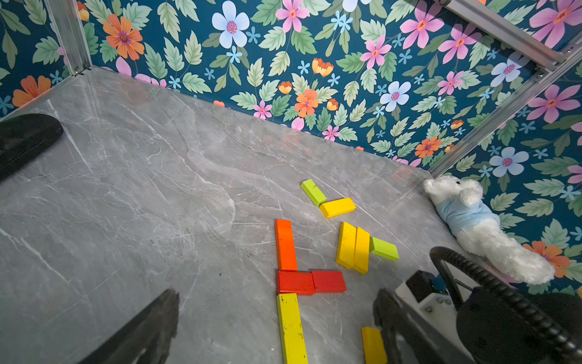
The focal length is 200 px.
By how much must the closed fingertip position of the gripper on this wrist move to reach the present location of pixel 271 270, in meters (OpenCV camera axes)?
(-0.017, 0.083, 0.237)

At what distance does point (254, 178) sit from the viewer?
0.448 metres

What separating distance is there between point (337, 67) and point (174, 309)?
2.035 feet

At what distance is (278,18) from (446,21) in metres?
0.413

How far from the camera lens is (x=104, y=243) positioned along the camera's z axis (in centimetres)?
27.6

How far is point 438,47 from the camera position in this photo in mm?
537

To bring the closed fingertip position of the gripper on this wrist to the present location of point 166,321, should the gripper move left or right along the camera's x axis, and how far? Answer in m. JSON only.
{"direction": "left", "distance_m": 0.046}

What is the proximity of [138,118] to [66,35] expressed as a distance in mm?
267

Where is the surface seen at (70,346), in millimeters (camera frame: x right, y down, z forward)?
(-217, 158, 209)

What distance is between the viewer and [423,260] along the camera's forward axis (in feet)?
1.552

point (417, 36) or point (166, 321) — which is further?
point (417, 36)

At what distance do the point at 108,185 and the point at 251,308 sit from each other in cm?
28.9

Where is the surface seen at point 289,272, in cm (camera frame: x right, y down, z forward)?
(1.4, 13.3, 32.5)

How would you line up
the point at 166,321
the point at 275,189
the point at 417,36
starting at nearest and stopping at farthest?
the point at 166,321, the point at 275,189, the point at 417,36

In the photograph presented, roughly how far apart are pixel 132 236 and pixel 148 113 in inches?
11.41

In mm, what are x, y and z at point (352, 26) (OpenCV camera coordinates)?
(176, -362, 500)

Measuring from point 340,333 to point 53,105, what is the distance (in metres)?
0.638

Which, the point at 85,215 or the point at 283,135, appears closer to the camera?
the point at 85,215

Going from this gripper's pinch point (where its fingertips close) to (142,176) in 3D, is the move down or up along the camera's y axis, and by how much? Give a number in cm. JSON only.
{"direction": "up", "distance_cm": 6.2}

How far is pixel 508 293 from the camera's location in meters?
0.135

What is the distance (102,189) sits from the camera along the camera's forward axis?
32.0 cm

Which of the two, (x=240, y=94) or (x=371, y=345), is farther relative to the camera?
(x=240, y=94)

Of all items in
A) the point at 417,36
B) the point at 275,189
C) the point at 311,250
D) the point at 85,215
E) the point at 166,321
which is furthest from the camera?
the point at 417,36

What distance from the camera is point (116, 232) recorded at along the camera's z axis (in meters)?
0.289

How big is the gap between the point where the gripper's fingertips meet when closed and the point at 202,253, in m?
0.253

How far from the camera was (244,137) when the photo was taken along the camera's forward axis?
529 mm

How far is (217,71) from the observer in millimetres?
552
